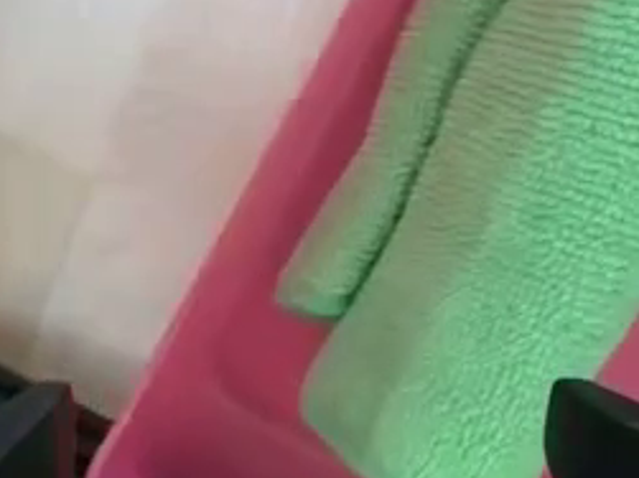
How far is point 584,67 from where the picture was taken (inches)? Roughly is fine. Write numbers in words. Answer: five inches
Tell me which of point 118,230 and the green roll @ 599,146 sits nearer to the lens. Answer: the green roll @ 599,146
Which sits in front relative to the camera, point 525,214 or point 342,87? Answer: point 525,214
